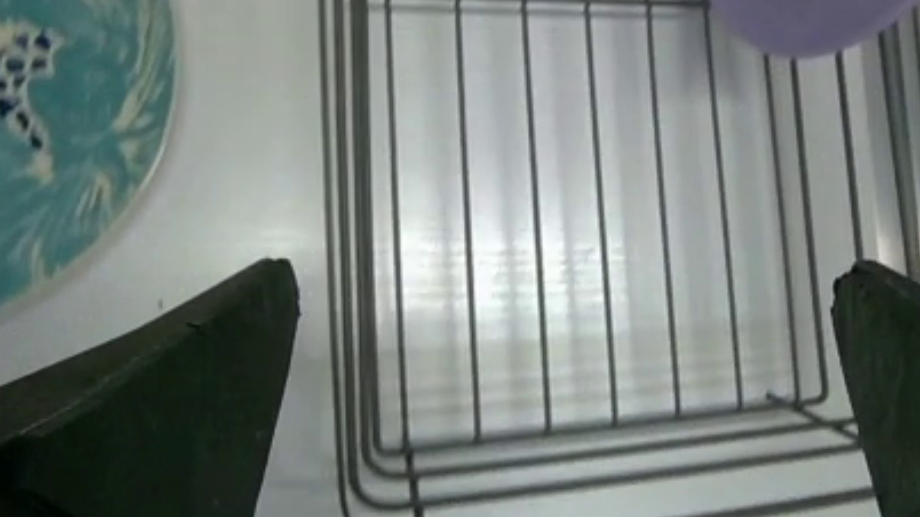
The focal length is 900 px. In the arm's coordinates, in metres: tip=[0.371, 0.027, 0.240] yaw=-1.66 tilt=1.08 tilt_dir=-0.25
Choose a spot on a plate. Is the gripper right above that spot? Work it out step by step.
Plate: pixel (3, 17)
Spot straight below the gripper: (402, 310)
Gap right in the image ≈ -0.159 m
Gap up in the image ≈ 0.111 m
Image right, in the arm's axes = (cos(yaw), sin(yaw)) = (cos(-1.66), sin(-1.66)) = (-0.089, -0.996)
Image up, in the arm's axes = (-sin(yaw), cos(yaw)) = (0.996, -0.089)
Move = gap right × image right + gap up × image up = -0.159 × (-0.089, -0.996) + 0.111 × (0.996, -0.089) = (0.125, 0.148) m
Goal = tip + move = (0.371, 0.027) + (0.125, 0.148) = (0.496, 0.175) m
Length of the move = √(0.125² + 0.148²) = 0.194 m
Lined up (within 0.02 m)? 0.194 ≥ 0.02, so no
